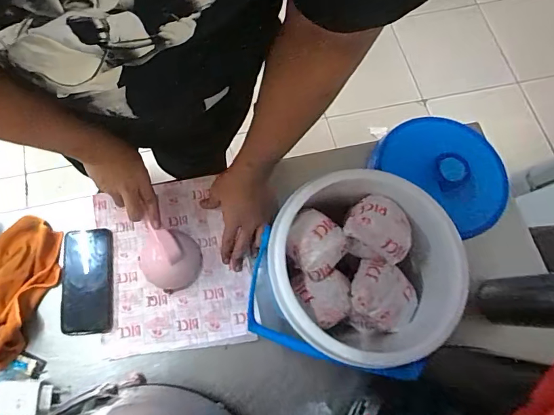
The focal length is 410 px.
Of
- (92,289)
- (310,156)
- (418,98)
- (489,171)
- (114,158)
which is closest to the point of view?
(114,158)

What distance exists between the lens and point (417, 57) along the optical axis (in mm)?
1790

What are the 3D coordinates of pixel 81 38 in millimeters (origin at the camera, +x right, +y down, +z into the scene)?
(-160, -138, 303)

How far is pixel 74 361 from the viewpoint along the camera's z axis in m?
0.641

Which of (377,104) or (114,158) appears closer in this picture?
(114,158)

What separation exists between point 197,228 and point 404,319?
0.342 meters

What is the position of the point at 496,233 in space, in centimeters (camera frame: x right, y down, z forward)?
(36.8, 3.8, 80.8)

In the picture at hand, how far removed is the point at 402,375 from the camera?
57.5 cm

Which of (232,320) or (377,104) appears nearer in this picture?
(232,320)

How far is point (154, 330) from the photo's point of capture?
0.670 m

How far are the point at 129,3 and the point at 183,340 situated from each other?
21.55 inches

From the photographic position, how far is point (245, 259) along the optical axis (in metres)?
0.711

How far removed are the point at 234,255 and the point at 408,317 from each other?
10.89 inches

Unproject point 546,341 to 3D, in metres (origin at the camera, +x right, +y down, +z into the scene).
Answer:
(0.393, 0.195, 0.738)

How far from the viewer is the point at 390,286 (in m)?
0.553

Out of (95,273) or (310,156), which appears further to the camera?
(310,156)

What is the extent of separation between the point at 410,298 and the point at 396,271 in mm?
37

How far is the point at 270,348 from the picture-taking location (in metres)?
0.735

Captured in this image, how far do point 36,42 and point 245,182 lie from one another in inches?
14.16

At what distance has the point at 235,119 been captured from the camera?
0.698m

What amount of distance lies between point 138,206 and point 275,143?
0.238 meters

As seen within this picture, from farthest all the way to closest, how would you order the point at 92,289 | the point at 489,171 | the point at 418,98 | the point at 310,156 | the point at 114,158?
the point at 418,98
the point at 310,156
the point at 489,171
the point at 92,289
the point at 114,158

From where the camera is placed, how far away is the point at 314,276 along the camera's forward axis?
21.48 inches
